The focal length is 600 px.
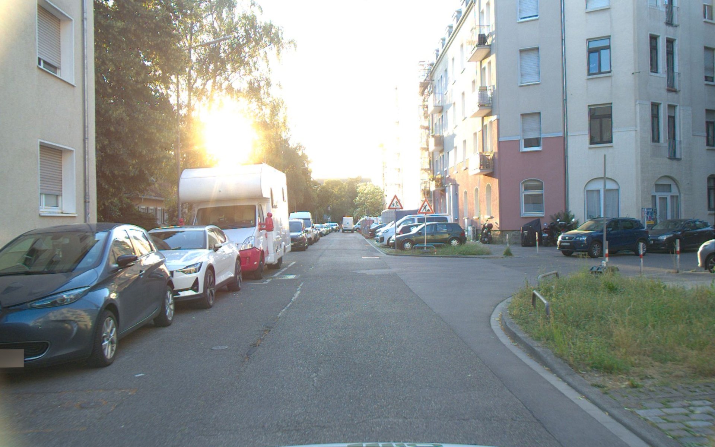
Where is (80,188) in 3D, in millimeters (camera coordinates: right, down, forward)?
(-7170, -759, 15242)

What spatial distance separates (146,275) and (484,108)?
30090mm

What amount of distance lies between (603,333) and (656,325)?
63cm

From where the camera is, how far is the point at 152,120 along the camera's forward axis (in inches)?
873

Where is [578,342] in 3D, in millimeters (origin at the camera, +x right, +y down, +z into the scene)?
(2469, 1346, 6917)

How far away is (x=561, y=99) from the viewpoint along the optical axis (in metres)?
32.9

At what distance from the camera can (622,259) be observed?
23.5m

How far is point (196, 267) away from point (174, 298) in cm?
97

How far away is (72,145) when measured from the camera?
584 inches

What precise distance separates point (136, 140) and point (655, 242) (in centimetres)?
2201

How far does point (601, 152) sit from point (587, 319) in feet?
85.3

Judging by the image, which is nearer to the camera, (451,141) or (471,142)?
(471,142)

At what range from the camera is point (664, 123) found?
3229cm

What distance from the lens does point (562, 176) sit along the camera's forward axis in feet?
108

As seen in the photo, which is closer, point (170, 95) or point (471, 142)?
point (170, 95)

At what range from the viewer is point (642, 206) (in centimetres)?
3115

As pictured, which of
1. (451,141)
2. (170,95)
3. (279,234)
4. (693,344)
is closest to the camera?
(693,344)

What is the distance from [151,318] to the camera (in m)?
8.29

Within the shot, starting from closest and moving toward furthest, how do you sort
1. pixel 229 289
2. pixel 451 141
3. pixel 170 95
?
pixel 229 289
pixel 170 95
pixel 451 141

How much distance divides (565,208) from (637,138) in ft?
16.5

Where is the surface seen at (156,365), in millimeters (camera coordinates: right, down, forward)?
(-2392, 1603, 6946)

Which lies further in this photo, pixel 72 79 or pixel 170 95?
pixel 170 95

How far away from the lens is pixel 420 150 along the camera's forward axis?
59.9 meters
